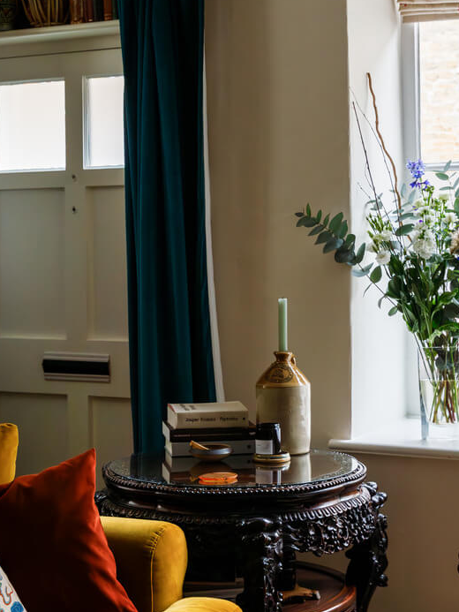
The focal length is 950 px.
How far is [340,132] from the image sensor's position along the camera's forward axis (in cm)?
272

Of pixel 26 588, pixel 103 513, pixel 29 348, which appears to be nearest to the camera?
pixel 26 588

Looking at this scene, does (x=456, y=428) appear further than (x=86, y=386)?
No

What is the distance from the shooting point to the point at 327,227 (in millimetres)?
2727

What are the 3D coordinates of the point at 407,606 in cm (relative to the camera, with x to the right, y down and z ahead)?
(51, 86, 273)

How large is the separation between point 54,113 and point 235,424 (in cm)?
143

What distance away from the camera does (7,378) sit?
3.38 meters

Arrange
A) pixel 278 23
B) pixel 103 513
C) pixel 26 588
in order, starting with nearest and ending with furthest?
pixel 26 588 < pixel 103 513 < pixel 278 23

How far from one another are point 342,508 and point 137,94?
1383mm

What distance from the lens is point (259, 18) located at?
283 cm

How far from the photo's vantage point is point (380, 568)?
8.14 feet

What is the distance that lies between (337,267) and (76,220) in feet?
3.23

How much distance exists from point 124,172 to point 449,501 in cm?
138

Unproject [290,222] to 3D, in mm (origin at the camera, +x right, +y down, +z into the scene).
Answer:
(183, -247, 2808)

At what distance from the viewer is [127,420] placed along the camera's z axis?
3191 mm

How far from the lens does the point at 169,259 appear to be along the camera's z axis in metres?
2.82

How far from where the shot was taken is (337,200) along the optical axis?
2.74 meters

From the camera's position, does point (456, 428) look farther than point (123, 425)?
No

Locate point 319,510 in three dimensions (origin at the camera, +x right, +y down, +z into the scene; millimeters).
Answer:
(210, 476, 2222)

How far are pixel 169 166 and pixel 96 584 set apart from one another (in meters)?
1.30

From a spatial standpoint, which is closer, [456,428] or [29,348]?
[456,428]

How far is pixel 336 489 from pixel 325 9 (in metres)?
1.38

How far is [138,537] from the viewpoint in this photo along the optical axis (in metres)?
2.05
